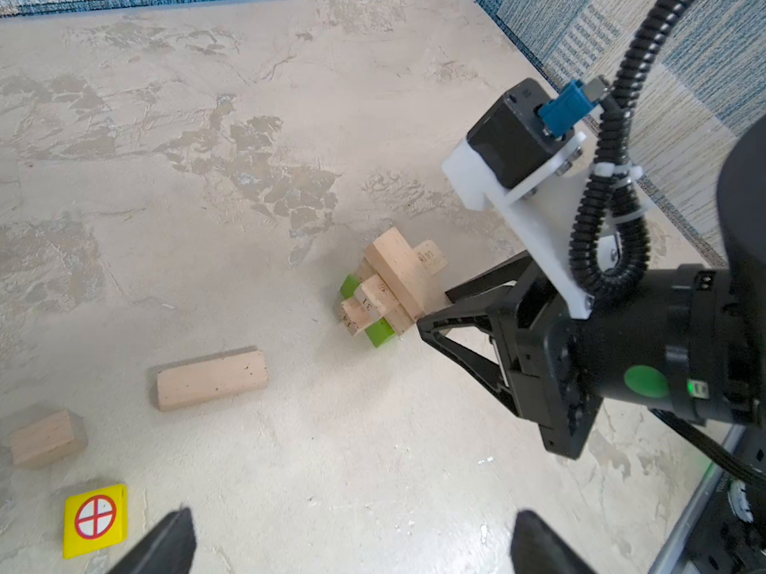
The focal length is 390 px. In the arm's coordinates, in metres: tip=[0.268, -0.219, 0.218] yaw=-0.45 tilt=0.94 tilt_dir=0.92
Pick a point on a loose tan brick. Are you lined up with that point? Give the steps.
Loose tan brick: at (212, 378)
Spot straight below the gripper: (271, 481)
Gap right in the image ≈ -0.048 m
Gap up in the image ≈ 0.063 m
Image right, in the arm's axes = (cos(yaw), sin(yaw)) = (cos(-0.45), sin(-0.45)) = (0.900, -0.435)
Image up, in the arm's axes = (-sin(yaw), cos(yaw)) = (0.435, 0.900)
Move = gap right × image right + gap up × image up = -0.048 × (0.900, -0.435) + 0.063 × (0.435, 0.900) = (-0.016, 0.078) m
New position = tip + move = (0.268, -0.219) + (-0.016, 0.078) = (0.252, -0.141) m
Distance to move = √((-0.016)² + 0.078²) = 0.080 m
Lined up (within 0.02 m)? 0.080 ≥ 0.02, so no
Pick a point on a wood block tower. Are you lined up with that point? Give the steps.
Wood block tower: at (387, 288)
Spot straight below the gripper: (271, 481)
Gap right in the image ≈ 0.062 m
Gap up in the image ≈ 0.112 m
Image right, in the arm's axes = (cos(yaw), sin(yaw)) = (cos(-0.45), sin(-0.45)) = (0.900, -0.435)
Image up, in the arm's axes = (-sin(yaw), cos(yaw)) = (0.435, 0.900)
Move = gap right × image right + gap up × image up = 0.062 × (0.900, -0.435) + 0.112 × (0.435, 0.900) = (0.105, 0.074) m
New position = tip + move = (0.268, -0.219) + (0.105, 0.074) = (0.373, -0.145) m
Distance to move = √(0.105² + 0.074²) = 0.128 m
Lined up (within 0.02 m)? 0.128 ≥ 0.02, so no
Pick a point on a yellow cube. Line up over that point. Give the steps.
Yellow cube: at (96, 518)
Spot straight below the gripper: (271, 481)
Gap right in the image ≈ -0.101 m
Gap up in the image ≈ -0.016 m
Image right, in the arm's axes = (cos(yaw), sin(yaw)) = (cos(-0.45), sin(-0.45)) = (0.900, -0.435)
Image up, in the arm's axes = (-sin(yaw), cos(yaw)) = (0.435, 0.900)
Move = gap right × image right + gap up × image up = -0.101 × (0.900, -0.435) + (-0.016) × (0.435, 0.900) = (-0.098, 0.030) m
New position = tip + move = (0.268, -0.219) + (-0.098, 0.030) = (0.170, -0.189) m
Distance to move = √((-0.098)² + 0.030²) = 0.102 m
Lined up to begin with (within 0.02 m)? 0.102 ≥ 0.02, so no
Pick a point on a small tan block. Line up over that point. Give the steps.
Small tan block: at (47, 437)
Spot straight below the gripper: (271, 481)
Gap right in the image ≈ -0.134 m
Gap up in the image ≈ 0.024 m
Image right, in the arm's axes = (cos(yaw), sin(yaw)) = (cos(-0.45), sin(-0.45)) = (0.900, -0.435)
Image up, in the arm's axes = (-sin(yaw), cos(yaw)) = (0.435, 0.900)
Move = gap right × image right + gap up × image up = -0.134 × (0.900, -0.435) + 0.024 × (0.435, 0.900) = (-0.110, 0.080) m
New position = tip + move = (0.268, -0.219) + (-0.110, 0.080) = (0.158, -0.139) m
Distance to move = √((-0.110)² + 0.080²) = 0.136 m
Lined up to begin with (within 0.02 m)? 0.136 ≥ 0.02, so no
